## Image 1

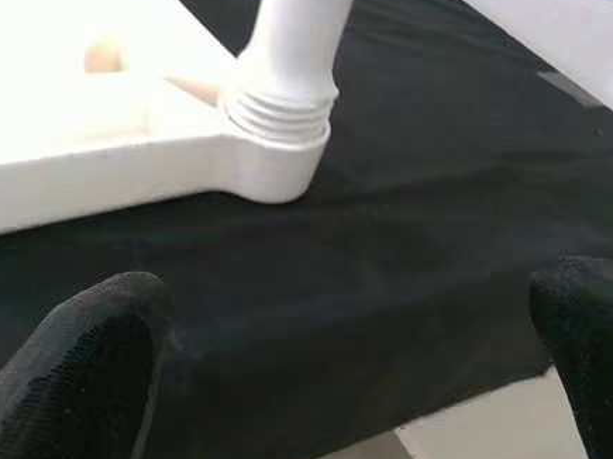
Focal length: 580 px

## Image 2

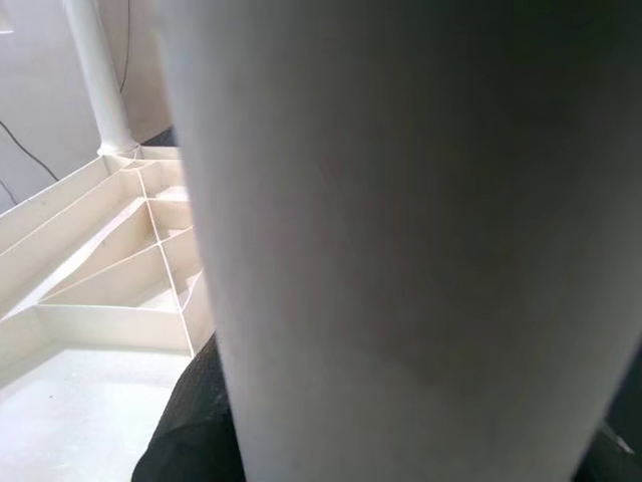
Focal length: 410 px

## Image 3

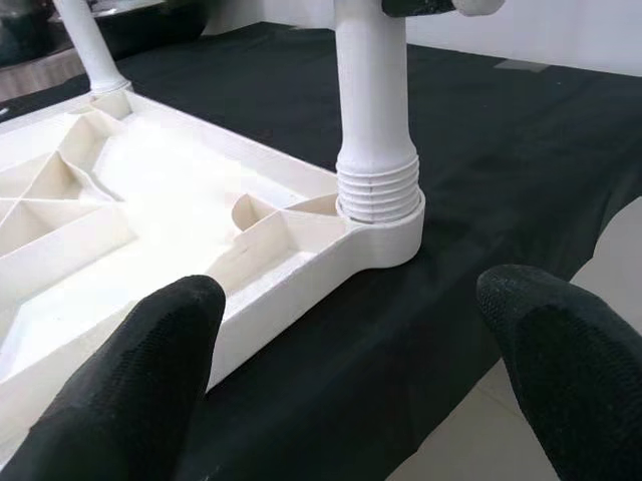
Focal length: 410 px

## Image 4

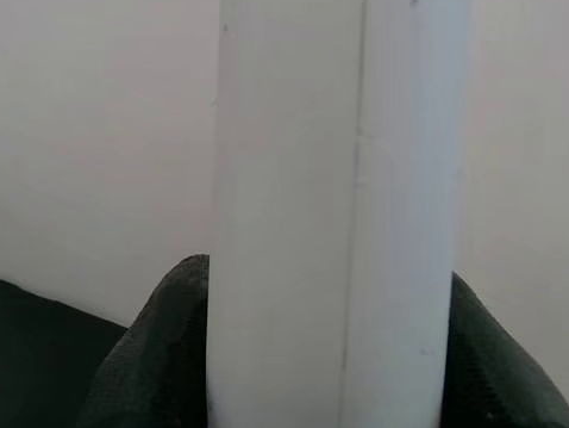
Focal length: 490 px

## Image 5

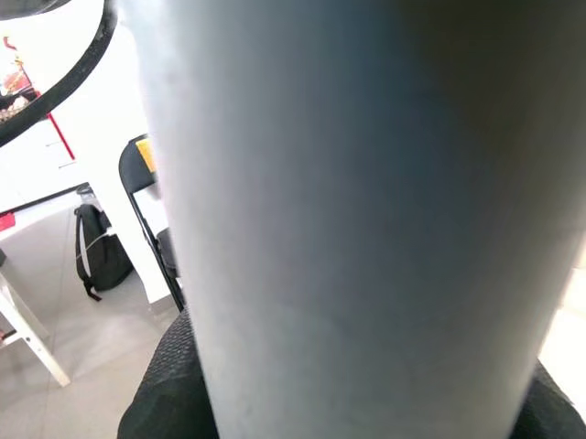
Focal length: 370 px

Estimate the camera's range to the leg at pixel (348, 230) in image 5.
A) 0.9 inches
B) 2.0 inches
B)
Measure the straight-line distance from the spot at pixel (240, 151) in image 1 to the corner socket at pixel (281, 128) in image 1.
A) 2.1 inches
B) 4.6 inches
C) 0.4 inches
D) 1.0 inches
D)
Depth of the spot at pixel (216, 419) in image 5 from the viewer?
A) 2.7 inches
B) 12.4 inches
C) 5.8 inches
A)
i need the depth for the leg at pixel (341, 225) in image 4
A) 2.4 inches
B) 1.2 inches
A)
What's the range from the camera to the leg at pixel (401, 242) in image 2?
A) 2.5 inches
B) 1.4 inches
A)
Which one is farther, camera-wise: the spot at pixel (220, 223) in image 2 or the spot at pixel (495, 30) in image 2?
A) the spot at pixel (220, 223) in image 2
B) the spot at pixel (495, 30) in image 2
A)
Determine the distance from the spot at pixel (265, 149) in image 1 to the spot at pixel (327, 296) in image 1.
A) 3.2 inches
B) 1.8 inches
A)
